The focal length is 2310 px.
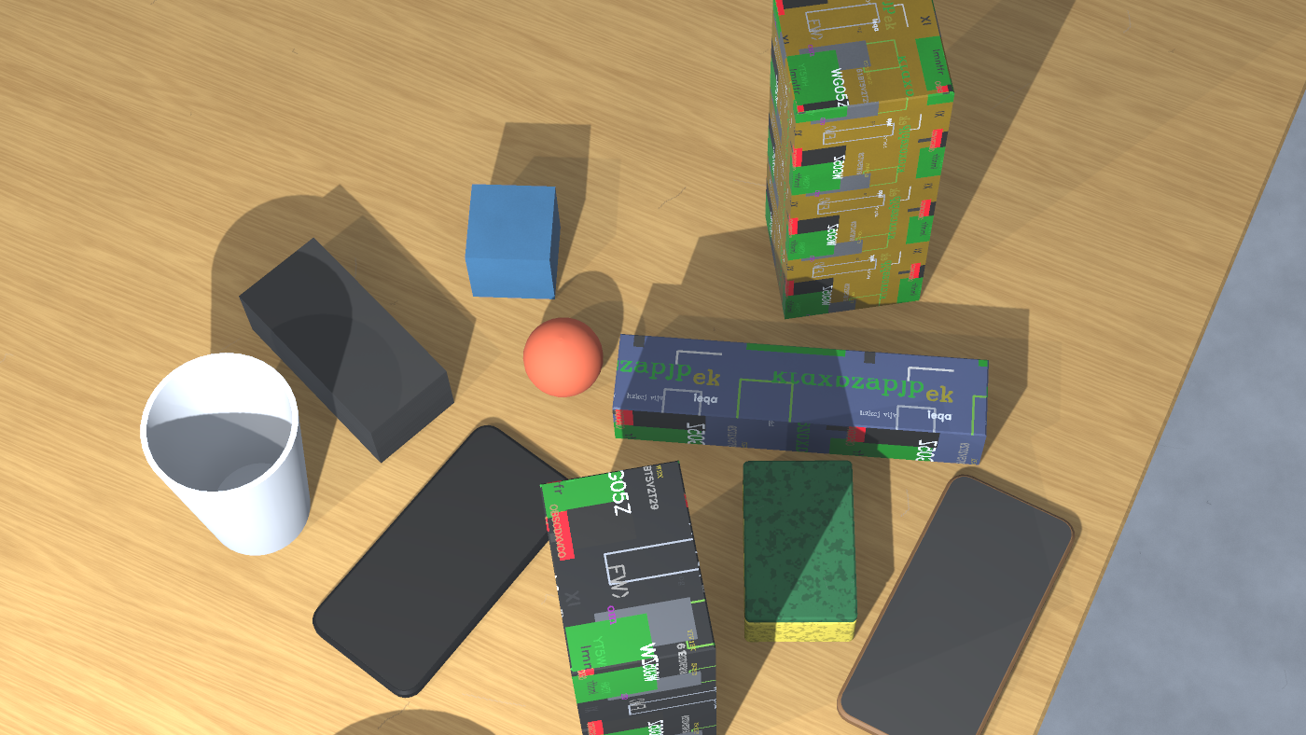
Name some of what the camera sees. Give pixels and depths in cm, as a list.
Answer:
- box [800,399]: 120.1 cm
- cup [230,447]: 121.2 cm

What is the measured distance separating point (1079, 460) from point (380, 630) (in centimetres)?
37.8

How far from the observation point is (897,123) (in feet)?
3.589

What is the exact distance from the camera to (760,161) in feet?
4.295

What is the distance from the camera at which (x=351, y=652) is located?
1181 millimetres

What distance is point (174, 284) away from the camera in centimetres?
128.5

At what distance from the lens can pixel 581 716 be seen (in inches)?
42.25

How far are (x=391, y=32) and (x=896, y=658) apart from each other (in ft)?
1.565

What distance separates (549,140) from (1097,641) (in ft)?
2.839

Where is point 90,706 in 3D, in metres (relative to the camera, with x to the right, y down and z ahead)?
(-0.288, 0.173, 1.181)

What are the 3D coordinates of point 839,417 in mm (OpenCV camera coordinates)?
(96, 26, 1197)

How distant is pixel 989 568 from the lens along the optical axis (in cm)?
119.2

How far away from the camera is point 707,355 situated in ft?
3.982

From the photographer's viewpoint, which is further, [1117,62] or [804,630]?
[1117,62]

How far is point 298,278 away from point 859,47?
341 mm

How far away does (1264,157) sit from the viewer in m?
1.302

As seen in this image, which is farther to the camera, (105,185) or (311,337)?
(105,185)
